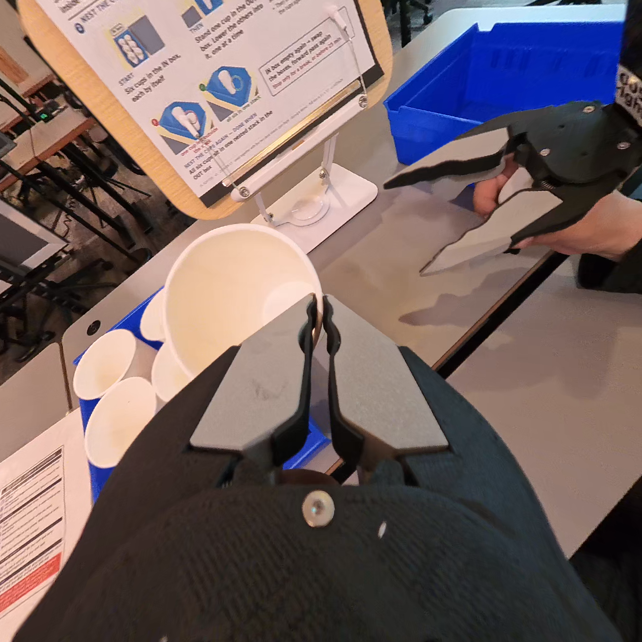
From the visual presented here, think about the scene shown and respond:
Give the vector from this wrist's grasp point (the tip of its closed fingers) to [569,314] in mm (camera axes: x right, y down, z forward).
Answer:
(275, 8, 146)

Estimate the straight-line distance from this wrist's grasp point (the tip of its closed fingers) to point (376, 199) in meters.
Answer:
0.385

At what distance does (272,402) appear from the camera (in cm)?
7.5

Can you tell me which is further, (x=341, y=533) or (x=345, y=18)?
(x=345, y=18)

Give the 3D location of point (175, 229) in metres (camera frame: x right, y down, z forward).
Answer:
(-1.106, -0.693, 2.042)

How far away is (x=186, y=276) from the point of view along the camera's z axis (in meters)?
0.151

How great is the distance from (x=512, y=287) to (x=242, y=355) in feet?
1.177

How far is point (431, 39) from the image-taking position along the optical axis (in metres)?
0.645

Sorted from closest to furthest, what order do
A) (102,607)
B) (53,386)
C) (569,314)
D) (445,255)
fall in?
(102,607), (445,255), (569,314), (53,386)

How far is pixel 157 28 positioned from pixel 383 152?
38.0cm

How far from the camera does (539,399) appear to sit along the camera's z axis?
0.273m

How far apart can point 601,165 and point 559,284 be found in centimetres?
17.2

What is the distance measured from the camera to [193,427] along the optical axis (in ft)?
0.223

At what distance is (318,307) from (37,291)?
790mm

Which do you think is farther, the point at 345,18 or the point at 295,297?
the point at 345,18

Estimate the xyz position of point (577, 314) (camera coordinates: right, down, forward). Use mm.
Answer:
(282, -8, 296)

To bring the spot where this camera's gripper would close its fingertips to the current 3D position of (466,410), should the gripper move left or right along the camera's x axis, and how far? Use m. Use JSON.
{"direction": "right", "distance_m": 0.040}

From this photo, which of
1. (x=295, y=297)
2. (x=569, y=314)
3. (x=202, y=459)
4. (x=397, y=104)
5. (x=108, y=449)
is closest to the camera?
(x=202, y=459)

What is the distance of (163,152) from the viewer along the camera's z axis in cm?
30.2

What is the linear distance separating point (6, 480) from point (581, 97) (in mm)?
1075

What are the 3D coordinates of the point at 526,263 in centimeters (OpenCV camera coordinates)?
(25.7, -7.2, 33.8)

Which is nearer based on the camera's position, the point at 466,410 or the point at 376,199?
the point at 466,410

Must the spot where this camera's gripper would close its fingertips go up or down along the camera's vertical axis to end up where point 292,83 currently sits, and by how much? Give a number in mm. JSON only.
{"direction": "up", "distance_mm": 266}

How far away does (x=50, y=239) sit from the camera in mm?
594

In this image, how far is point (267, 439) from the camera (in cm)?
6.6

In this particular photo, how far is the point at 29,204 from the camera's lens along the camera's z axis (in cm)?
317.1

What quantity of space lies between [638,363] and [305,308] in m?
0.349
